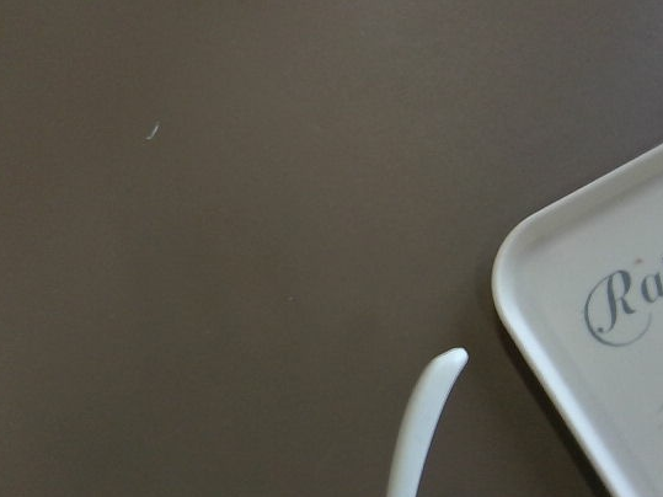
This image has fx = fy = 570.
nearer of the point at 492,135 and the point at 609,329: the point at 609,329
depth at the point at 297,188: 28 centimetres
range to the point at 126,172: 31 centimetres
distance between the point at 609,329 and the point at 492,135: 10 centimetres
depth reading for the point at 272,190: 29 centimetres
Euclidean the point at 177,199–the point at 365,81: 11 centimetres
